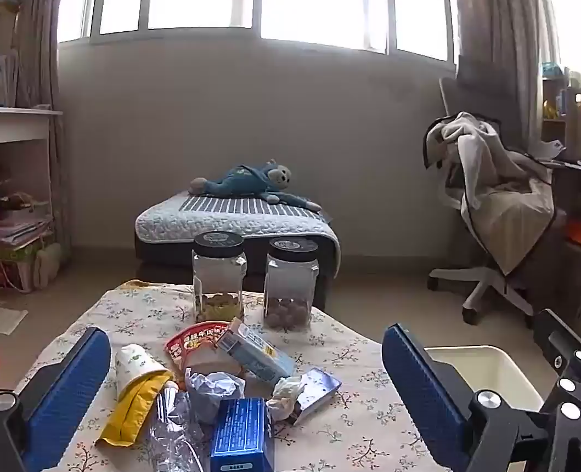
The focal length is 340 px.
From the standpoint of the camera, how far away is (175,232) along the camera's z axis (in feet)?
2.896

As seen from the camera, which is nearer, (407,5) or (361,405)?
(361,405)

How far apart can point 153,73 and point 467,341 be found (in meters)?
1.662

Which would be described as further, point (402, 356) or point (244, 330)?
point (244, 330)

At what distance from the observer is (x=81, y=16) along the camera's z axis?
45.19 inches

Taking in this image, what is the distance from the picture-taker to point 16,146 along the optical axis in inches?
43.63

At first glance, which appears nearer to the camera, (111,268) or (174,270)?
(174,270)

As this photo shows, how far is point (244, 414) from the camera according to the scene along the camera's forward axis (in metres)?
0.355

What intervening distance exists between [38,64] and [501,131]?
204.2cm

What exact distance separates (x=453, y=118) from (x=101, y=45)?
5.236ft

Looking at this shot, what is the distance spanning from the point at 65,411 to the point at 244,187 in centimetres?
115.1

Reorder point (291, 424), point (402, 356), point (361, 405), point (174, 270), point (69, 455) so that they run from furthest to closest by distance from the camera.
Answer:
point (174, 270)
point (361, 405)
point (291, 424)
point (69, 455)
point (402, 356)

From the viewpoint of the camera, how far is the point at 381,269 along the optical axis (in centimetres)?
166.9

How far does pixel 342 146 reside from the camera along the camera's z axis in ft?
4.866

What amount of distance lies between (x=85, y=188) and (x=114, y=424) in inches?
53.23

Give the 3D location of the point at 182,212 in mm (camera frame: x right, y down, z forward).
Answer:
(-308, -67, 934)

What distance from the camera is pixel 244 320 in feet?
2.133

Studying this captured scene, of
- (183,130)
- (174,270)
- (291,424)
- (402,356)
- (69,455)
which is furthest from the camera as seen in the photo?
(183,130)

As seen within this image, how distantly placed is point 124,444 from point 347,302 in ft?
3.727

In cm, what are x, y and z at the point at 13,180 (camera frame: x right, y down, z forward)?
(-125.0, -26.3, 114.8)

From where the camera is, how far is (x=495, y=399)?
68mm

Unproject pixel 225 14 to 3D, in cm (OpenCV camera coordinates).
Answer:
(-26.2, -101.2, 128.4)

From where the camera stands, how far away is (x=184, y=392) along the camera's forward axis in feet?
1.300
